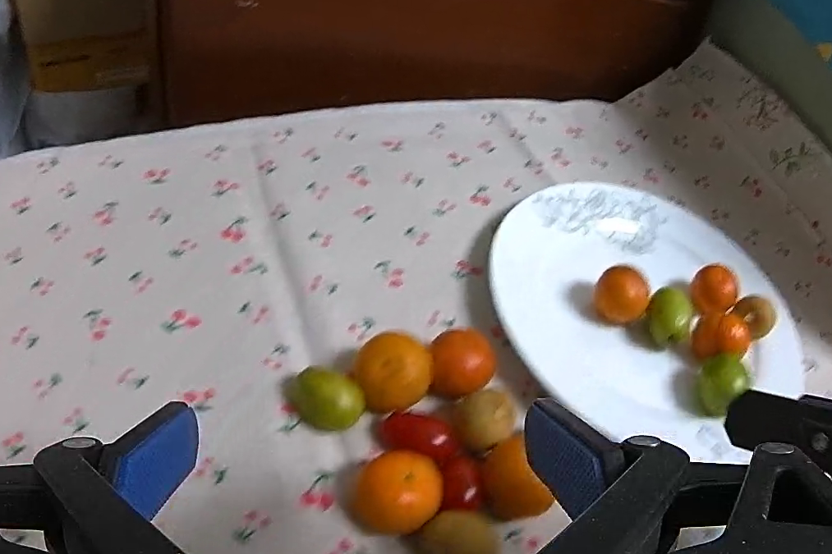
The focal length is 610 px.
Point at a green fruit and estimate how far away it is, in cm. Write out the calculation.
Pixel: (327, 400)
Edge pixels: (289, 387), (363, 412)
Span in pixels = sqrt((363 - 289)^2 + (412 - 387)^2) = 78 px
Actual span: about 3.3 cm
Depth = focal length * actual span / span in pixels = 610 * 3.3 / 78 = 25.8 cm
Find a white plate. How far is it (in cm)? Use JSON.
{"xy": [559, 238], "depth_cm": 35.5}
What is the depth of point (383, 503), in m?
0.219
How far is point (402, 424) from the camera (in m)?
0.252
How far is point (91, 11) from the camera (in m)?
0.494
